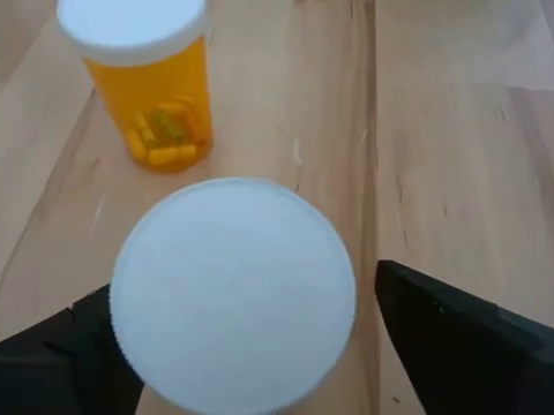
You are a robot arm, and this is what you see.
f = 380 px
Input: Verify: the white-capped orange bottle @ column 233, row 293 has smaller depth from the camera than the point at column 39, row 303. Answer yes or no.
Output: Yes
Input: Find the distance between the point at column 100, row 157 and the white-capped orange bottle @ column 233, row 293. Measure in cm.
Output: 12.4 centimetres
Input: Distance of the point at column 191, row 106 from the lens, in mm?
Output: 133 millimetres
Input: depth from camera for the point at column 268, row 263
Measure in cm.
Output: 6.5 centimetres
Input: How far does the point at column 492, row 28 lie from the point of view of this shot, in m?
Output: 0.213 metres
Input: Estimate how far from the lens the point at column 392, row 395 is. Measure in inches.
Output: 4.7 inches
